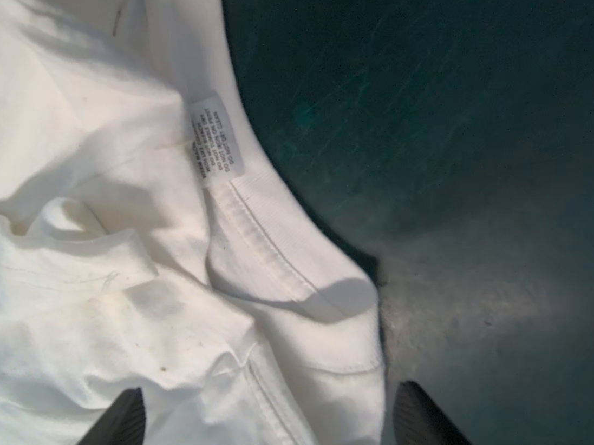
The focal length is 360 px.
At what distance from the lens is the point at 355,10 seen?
11.3cm

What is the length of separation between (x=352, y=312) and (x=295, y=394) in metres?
0.041

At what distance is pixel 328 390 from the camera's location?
5.91 inches

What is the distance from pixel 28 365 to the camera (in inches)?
6.76

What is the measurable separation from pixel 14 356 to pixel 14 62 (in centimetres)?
13.6

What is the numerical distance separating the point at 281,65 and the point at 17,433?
232 mm

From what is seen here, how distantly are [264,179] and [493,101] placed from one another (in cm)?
7.5

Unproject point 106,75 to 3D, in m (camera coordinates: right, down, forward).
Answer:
(-0.062, -0.045, 0.110)

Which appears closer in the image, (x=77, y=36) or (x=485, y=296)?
(x=77, y=36)

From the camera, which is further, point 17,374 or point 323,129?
point 17,374

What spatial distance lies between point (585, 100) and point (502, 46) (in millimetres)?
26

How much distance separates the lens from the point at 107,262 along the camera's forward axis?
0.125 meters

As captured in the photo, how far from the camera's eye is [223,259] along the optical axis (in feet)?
0.476

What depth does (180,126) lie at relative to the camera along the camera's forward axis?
0.396ft

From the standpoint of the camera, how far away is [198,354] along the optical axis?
15.2cm

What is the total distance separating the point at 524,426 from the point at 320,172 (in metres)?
0.113

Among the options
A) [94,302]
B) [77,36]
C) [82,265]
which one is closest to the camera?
[77,36]

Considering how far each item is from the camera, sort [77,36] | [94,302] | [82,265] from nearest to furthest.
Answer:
[77,36], [82,265], [94,302]

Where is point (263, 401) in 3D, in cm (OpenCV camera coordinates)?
(-1.4, 6.4, 14.2)

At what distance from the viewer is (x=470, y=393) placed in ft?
0.477

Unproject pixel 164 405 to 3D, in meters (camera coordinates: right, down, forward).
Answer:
(-0.060, 0.077, 0.161)

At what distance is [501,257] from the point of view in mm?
128
